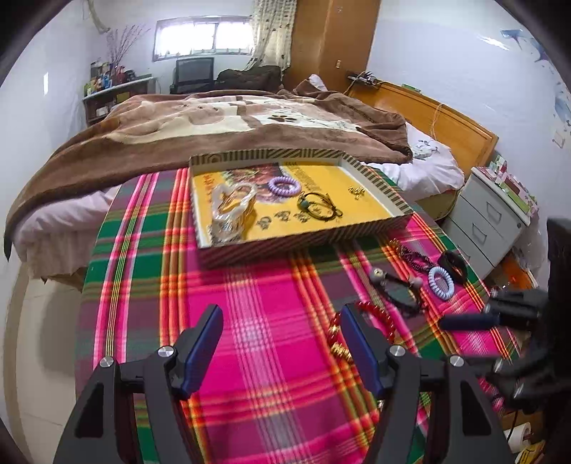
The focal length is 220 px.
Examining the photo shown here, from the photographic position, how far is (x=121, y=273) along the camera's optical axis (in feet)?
0.66

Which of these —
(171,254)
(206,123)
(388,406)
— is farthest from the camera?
(206,123)

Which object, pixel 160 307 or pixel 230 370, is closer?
pixel 230 370

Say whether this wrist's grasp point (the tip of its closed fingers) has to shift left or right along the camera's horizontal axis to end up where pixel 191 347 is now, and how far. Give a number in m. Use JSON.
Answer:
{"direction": "left", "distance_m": 0.038}

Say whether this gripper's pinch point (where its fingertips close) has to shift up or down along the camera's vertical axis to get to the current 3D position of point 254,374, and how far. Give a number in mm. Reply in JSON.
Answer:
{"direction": "down", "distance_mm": 68}

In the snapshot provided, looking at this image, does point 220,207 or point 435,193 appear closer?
point 220,207

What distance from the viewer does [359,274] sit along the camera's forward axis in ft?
0.83

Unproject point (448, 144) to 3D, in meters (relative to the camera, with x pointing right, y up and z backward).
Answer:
(1.117, 0.713, -1.036)

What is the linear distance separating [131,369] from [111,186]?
0.47m

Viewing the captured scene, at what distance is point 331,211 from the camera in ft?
1.07

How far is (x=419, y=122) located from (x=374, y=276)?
1.64 m

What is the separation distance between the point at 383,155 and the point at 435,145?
51.7 cm

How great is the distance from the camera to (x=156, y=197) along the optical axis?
0.30 meters

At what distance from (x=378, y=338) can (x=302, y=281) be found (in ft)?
0.50

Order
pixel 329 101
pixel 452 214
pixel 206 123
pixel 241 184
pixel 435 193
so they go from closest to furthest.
pixel 241 184 → pixel 206 123 → pixel 435 193 → pixel 452 214 → pixel 329 101

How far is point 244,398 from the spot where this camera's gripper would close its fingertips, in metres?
0.09

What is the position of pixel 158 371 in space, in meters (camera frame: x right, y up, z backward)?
(-0.045, -0.044, -0.062)

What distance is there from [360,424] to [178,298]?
0.680 feet

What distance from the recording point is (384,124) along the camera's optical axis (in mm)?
1001

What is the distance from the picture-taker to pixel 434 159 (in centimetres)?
87.7

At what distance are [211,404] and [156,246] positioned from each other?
0.623ft

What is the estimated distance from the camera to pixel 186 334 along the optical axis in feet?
0.29

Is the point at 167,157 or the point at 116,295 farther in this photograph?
the point at 167,157

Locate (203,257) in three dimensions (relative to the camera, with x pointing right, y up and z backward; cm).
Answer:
(-8.0, -0.8, -21.2)

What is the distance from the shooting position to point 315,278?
0.788 ft

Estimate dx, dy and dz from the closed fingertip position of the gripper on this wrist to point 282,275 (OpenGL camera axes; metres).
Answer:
(-0.001, 0.007, -0.106)

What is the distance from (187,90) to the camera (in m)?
1.71
